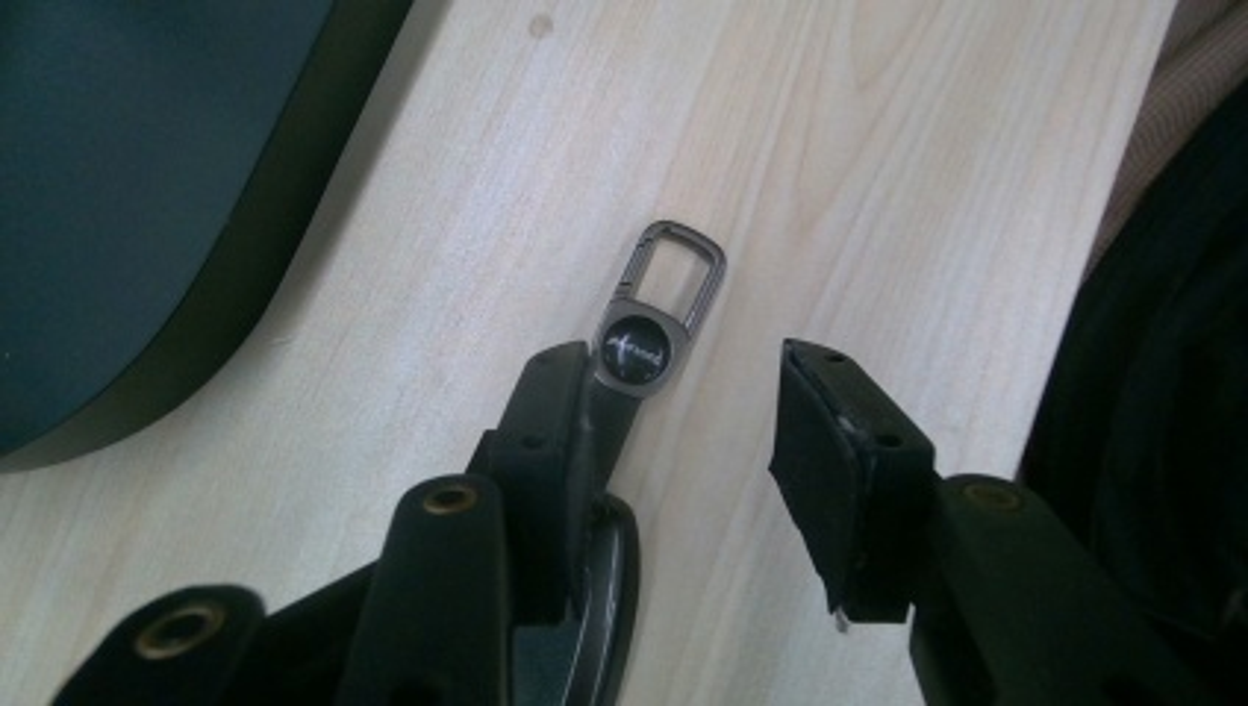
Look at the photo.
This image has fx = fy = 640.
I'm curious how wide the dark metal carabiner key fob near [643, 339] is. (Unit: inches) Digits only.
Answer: 0.8
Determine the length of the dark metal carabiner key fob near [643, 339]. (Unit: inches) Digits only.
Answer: 1.7
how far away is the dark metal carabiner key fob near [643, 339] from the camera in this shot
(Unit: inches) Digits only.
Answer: 5.8
